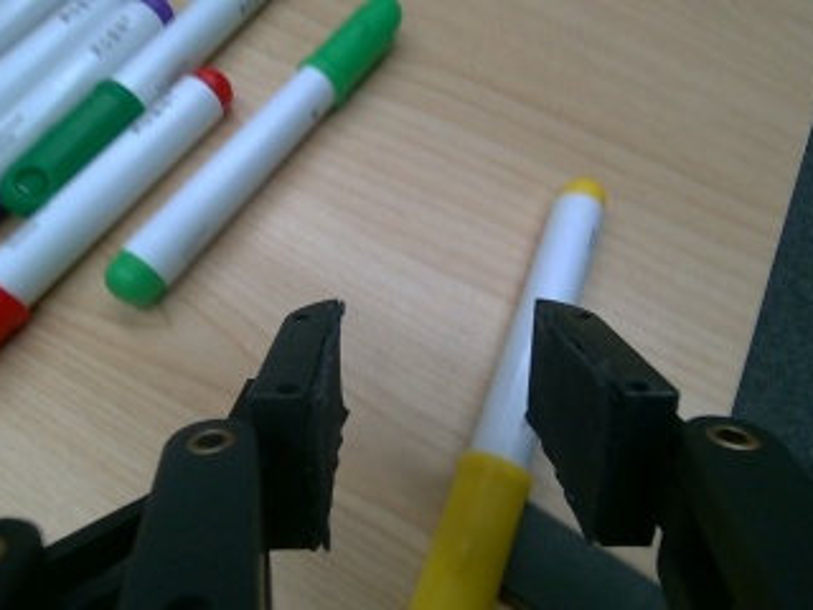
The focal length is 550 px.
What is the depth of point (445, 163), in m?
0.182
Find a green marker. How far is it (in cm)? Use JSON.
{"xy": [171, 240], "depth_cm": 14.8}
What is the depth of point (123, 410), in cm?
13.9
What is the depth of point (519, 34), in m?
0.211
